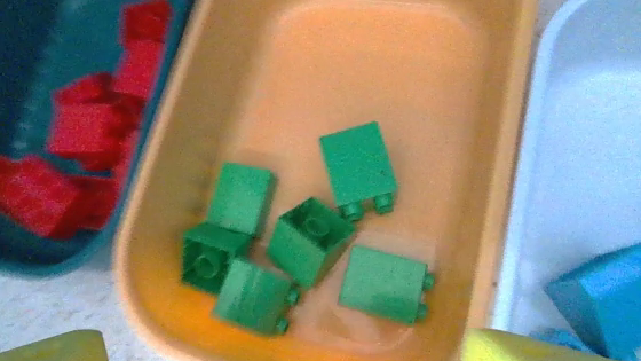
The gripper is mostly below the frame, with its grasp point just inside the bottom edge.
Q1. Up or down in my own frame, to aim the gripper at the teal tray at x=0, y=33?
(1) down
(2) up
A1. 2

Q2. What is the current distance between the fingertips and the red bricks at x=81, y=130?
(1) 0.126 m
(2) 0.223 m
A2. 2

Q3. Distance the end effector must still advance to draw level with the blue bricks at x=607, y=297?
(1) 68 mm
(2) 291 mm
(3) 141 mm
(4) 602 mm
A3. 1

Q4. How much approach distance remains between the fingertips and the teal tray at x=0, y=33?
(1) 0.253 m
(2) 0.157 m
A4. 1

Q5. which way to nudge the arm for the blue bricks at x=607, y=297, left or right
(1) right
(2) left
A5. 1

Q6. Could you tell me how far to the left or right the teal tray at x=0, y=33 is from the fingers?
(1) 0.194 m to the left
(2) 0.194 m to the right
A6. 1

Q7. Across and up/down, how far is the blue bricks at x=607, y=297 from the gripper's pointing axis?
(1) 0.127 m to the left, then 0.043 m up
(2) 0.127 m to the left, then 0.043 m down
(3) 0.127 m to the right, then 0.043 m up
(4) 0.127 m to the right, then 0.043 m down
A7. 4

